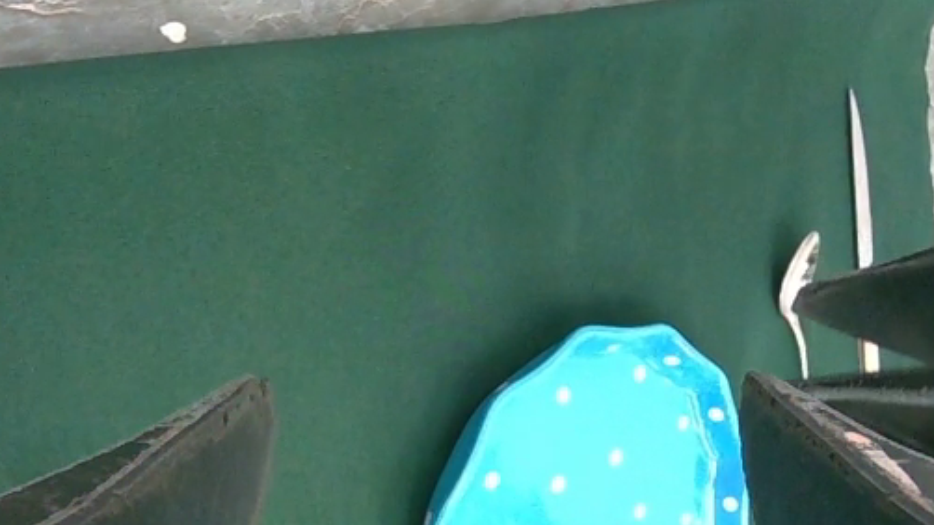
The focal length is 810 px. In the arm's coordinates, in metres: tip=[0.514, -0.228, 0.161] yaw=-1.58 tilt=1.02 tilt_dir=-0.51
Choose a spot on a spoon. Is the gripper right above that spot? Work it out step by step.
Spoon: pixel (804, 261)
Where the gripper would land: (236, 340)
Error right in the image ≈ 0.317 m
Error up in the image ≈ 0.026 m
Image right, in the arm's axes = (cos(yaw), sin(yaw)) = (cos(-1.58), sin(-1.58)) = (-0.009, -1.000)
Image up, in the arm's axes = (-sin(yaw), cos(yaw)) = (1.000, -0.009)
Move = error right × image right + error up × image up = 0.317 × (-0.009, -1.000) + 0.026 × (1.000, -0.009) = (0.023, -0.317) m
Target = tip + move = (0.514, -0.228) + (0.023, -0.317) = (0.537, -0.545) m
Length of the move = √(0.023² + (-0.317)²) = 0.318 m
Lined up (within 0.02 m)? 0.318 ≥ 0.02, so no
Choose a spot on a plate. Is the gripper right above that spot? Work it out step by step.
Plate: pixel (585, 524)
Where the gripper would land: (236, 340)
Error right in the image ≈ 0.154 m
Error up in the image ≈ -0.092 m
Image right, in the arm's axes = (cos(yaw), sin(yaw)) = (cos(-1.58), sin(-1.58)) = (-0.009, -1.000)
Image up, in the arm's axes = (-sin(yaw), cos(yaw)) = (1.000, -0.009)
Move = error right × image right + error up × image up = 0.154 × (-0.009, -1.000) + (-0.092) × (1.000, -0.009) = (-0.093, -0.153) m
Target = tip + move = (0.514, -0.228) + (-0.093, -0.153) = (0.421, -0.381) m
Length of the move = √((-0.093)² + (-0.153)²) = 0.179 m
Lined up (within 0.02 m)? 0.179 ≥ 0.02, so no
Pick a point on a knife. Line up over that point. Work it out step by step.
Knife: pixel (858, 146)
Where the gripper would land: (236, 340)
Error right in the image ≈ 0.390 m
Error up in the image ≈ 0.098 m
Image right, in the arm's axes = (cos(yaw), sin(yaw)) = (cos(-1.58), sin(-1.58)) = (-0.009, -1.000)
Image up, in the arm's axes = (-sin(yaw), cos(yaw)) = (1.000, -0.009)
Move = error right × image right + error up × image up = 0.390 × (-0.009, -1.000) + 0.098 × (1.000, -0.009) = (0.094, -0.391) m
Target = tip + move = (0.514, -0.228) + (0.094, -0.391) = (0.608, -0.619) m
Length of the move = √(0.094² + (-0.391)²) = 0.402 m
Lined up already (within 0.02 m)? 0.402 ≥ 0.02, so no
